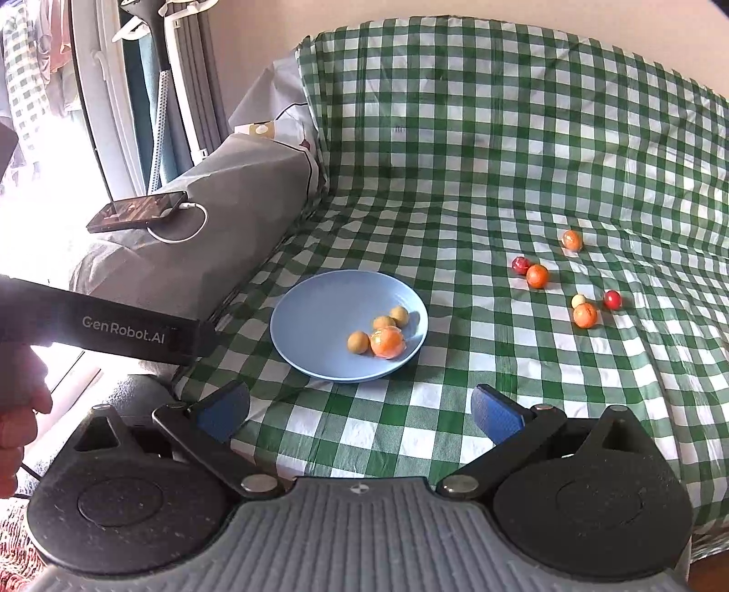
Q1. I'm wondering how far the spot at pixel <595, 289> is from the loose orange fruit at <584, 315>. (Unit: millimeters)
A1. 102 mm

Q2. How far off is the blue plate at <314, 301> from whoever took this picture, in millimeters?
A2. 465 mm

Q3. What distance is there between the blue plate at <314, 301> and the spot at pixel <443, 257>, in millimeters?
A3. 233 mm

